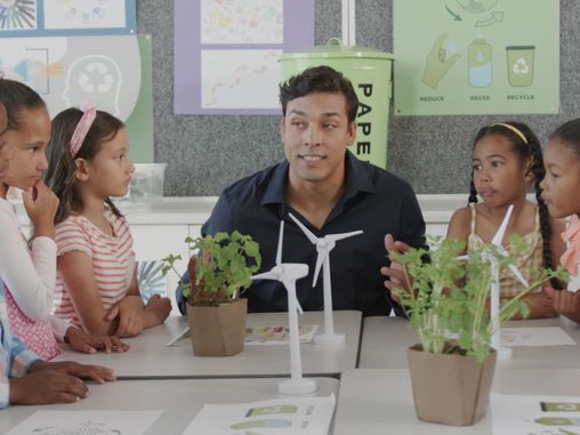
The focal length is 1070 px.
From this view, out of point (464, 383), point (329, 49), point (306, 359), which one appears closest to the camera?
point (464, 383)

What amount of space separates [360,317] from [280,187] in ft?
1.25

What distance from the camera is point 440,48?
306cm

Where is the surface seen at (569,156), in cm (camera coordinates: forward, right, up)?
(220, 57, 12)

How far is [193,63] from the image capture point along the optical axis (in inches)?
123

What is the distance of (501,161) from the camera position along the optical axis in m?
2.32

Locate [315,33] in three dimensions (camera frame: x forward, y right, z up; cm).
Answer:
(310, 7, 53)

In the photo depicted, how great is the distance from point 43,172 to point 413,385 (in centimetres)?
104

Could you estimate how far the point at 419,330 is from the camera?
4.14 feet

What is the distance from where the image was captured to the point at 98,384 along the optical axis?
1.52 metres

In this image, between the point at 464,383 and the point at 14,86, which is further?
the point at 14,86

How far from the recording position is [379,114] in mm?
2875

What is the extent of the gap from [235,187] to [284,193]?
134 mm

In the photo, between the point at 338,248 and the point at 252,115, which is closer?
the point at 338,248

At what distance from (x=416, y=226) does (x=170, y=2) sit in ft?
3.82

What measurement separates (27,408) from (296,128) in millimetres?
1055

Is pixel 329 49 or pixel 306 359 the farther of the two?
pixel 329 49

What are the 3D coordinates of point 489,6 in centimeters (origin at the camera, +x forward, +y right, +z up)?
(304, 56, 60)

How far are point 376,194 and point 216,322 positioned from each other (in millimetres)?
771

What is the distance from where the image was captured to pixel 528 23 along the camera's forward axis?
3.05 m

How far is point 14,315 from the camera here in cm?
169

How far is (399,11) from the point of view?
3.06 meters

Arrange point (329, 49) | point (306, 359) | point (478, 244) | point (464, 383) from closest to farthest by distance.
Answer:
point (464, 383)
point (306, 359)
point (478, 244)
point (329, 49)
